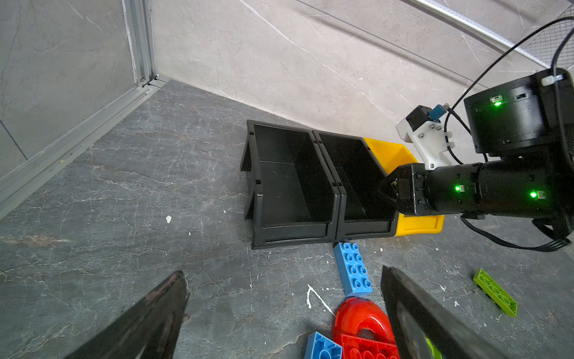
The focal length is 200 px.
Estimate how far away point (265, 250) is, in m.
0.279
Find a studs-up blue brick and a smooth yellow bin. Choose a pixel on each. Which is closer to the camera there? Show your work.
Studs-up blue brick: at (357, 287), depth ≈ 26.3 cm
Smooth yellow bin: at (393, 155), depth ≈ 46.3 cm
Comparison: 26.3 < 46.3
Closer to the camera: studs-up blue brick
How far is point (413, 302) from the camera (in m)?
0.075
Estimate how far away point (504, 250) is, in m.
0.457
